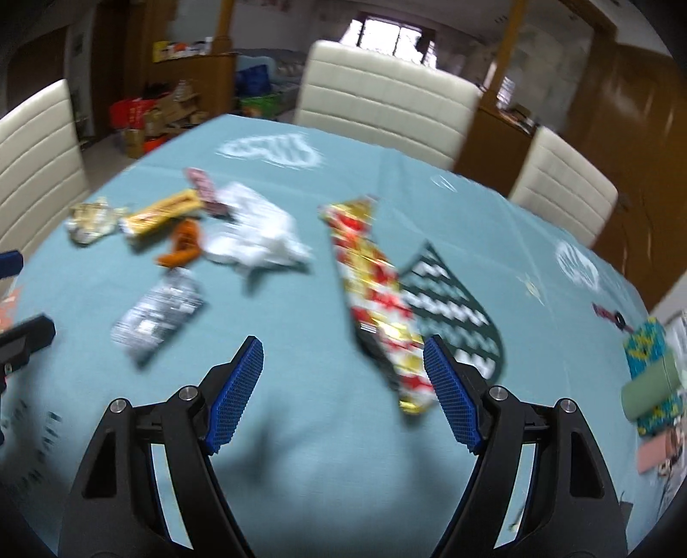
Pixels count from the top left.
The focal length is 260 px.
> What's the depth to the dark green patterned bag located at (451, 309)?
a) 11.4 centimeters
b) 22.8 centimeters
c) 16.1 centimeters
b
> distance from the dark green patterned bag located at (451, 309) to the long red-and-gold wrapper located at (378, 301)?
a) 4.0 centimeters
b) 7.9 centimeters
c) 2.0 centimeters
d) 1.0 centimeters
b
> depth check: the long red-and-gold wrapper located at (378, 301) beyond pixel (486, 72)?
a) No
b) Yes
a
